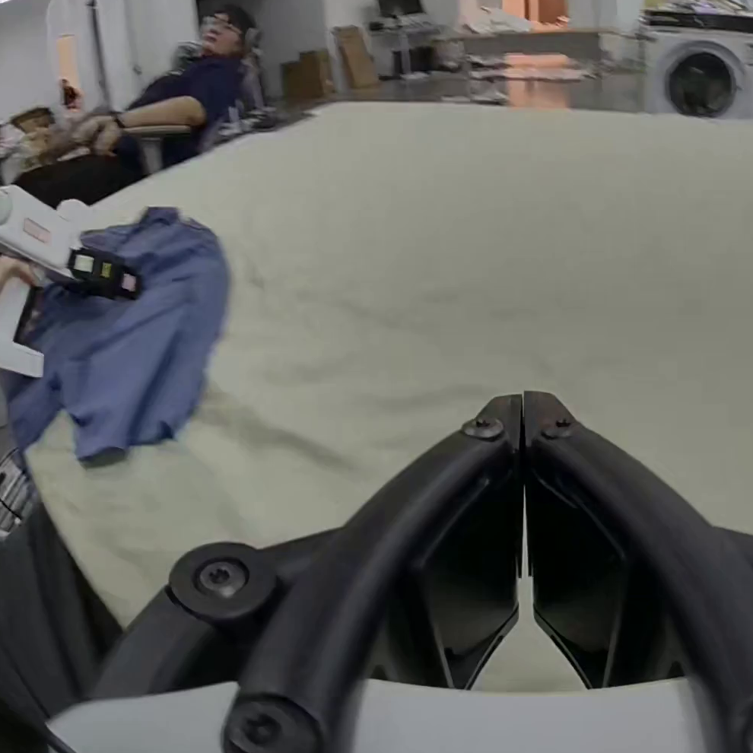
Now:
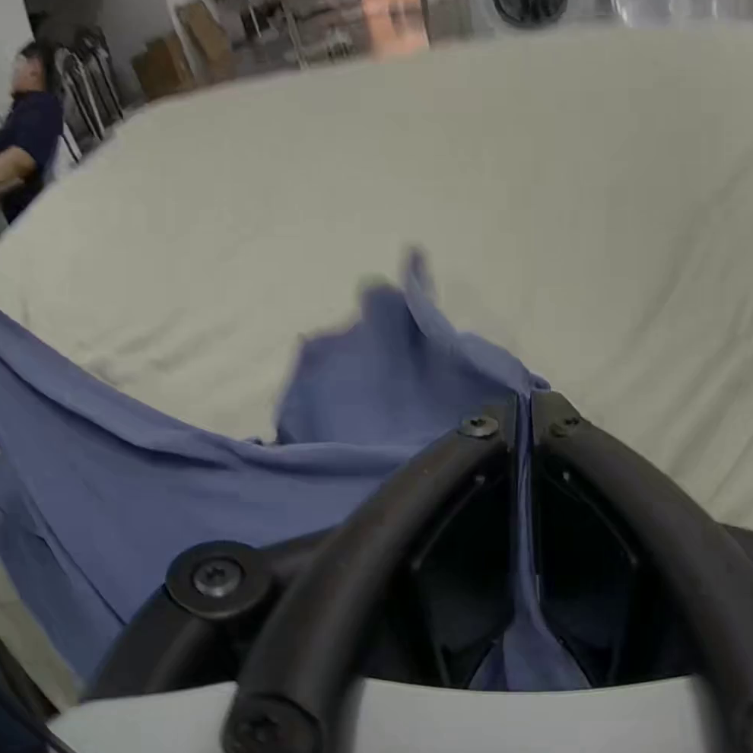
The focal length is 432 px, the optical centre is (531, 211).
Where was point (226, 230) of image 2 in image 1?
[540, 221]
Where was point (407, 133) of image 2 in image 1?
[691, 180]
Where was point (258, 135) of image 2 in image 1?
[523, 152]
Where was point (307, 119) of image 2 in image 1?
[573, 150]
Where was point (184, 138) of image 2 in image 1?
[421, 137]
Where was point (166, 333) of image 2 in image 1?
[504, 295]
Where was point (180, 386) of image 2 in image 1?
[547, 343]
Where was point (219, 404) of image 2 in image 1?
[610, 360]
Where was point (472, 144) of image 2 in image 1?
out of view
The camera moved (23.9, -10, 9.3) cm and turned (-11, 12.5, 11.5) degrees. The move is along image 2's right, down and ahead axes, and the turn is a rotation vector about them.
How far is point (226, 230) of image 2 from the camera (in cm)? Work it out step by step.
In image 1: (540, 221)
Lens distortion: too large to triangulate
Estimated depth ~ 41.7 cm
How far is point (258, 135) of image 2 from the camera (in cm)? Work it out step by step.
In image 1: (523, 152)
Lens distortion: too large to triangulate
Estimated depth ~ 61.7 cm
